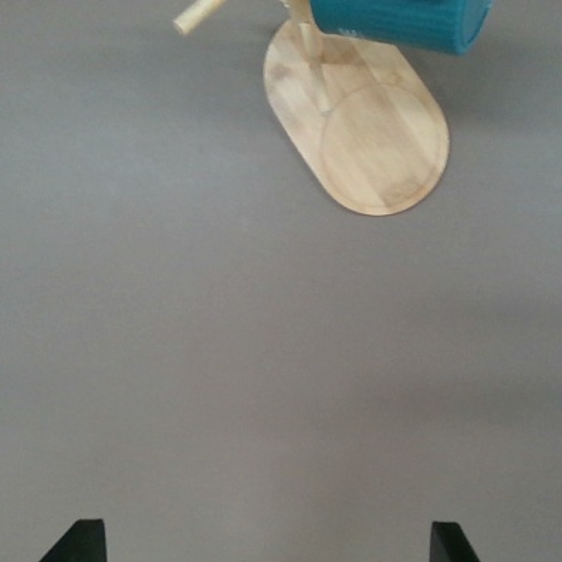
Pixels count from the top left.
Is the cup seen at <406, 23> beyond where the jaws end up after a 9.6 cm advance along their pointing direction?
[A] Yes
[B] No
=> [A]
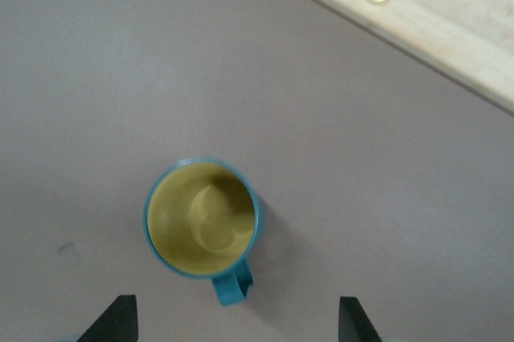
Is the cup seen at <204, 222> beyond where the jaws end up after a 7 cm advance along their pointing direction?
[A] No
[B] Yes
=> [B]
